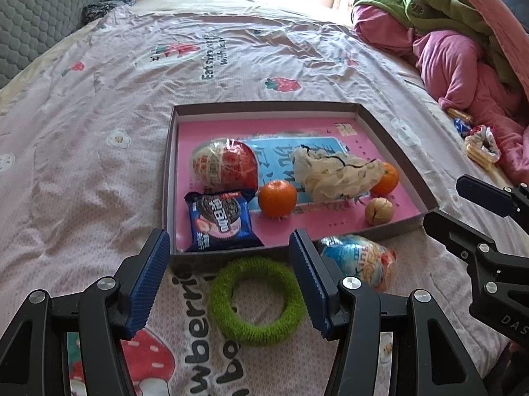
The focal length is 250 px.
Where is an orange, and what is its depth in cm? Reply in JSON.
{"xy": [277, 197], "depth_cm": 23.5}
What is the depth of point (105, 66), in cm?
47.3
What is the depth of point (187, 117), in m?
0.355
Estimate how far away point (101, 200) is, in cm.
25.2
